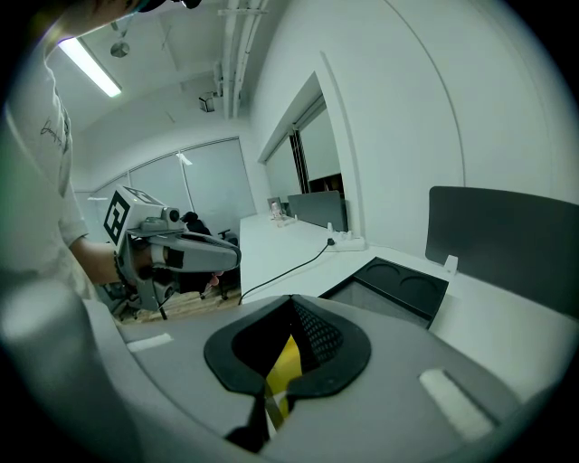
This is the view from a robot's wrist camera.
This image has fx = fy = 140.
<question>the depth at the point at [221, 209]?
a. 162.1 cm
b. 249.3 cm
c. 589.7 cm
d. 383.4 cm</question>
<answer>b</answer>
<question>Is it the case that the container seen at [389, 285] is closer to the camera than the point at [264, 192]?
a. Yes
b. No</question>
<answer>a</answer>
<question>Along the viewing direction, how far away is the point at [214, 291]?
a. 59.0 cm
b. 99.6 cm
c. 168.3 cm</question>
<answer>c</answer>
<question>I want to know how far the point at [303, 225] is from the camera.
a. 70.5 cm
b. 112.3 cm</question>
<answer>b</answer>
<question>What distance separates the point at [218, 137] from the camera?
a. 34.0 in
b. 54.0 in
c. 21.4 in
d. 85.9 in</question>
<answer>d</answer>
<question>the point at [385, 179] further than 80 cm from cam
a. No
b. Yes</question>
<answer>a</answer>
